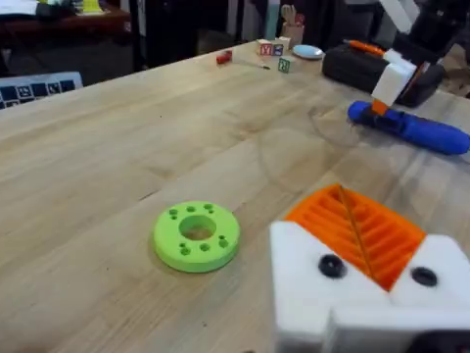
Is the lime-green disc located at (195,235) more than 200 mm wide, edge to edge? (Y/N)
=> N
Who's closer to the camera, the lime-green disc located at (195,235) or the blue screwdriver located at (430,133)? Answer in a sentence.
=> In the depth comparison of the lime-green disc located at (195,235) and the blue screwdriver located at (430,133), the closer one is the lime-green disc.
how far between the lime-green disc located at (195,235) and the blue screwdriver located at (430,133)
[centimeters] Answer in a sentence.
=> A straight line from the lime-green disc located at (195,235) to the blue screwdriver located at (430,133) would be 43.0 cm long.
